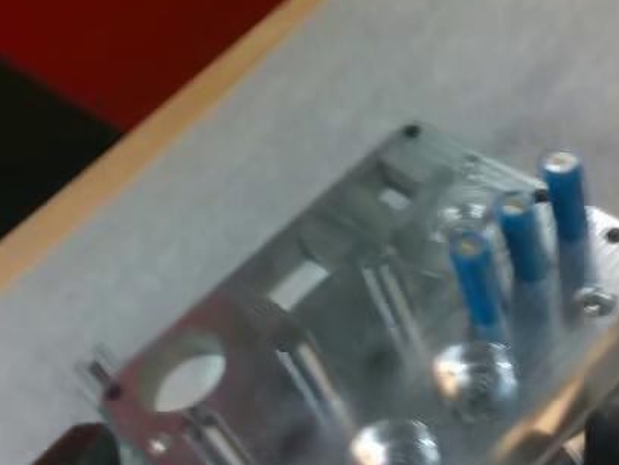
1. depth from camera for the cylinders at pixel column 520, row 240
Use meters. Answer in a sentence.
The cylinders at pixel column 520, row 240 sit about 0.424 m away.
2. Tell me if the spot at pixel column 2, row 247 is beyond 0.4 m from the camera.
yes
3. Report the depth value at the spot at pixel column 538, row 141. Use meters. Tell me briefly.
Estimated at 0.582 m.
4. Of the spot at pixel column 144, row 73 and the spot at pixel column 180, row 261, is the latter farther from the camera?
no
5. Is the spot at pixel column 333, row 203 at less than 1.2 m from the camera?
yes
